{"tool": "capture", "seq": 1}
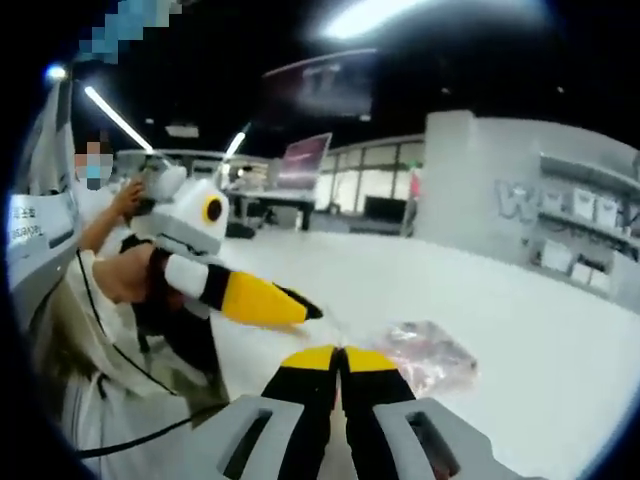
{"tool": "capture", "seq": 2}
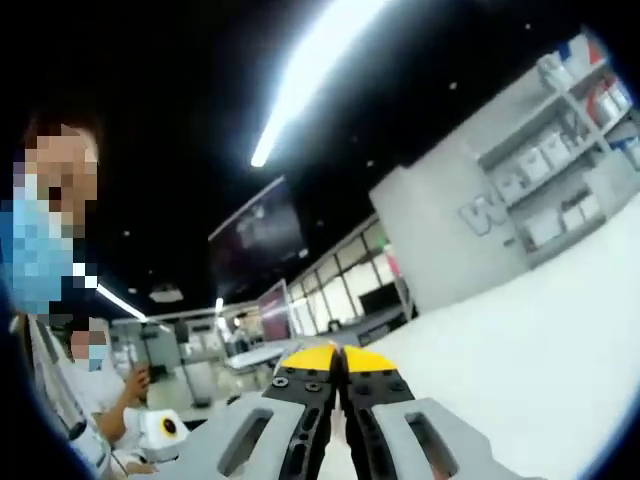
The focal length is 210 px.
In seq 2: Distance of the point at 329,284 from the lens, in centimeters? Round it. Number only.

531

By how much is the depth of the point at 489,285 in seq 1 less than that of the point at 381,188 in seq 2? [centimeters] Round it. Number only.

285

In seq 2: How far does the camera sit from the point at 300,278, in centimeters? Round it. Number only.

602

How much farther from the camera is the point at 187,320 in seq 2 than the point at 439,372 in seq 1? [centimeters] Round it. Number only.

486

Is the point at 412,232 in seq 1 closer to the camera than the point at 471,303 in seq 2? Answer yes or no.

no

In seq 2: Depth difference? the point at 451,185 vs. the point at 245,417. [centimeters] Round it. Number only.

241

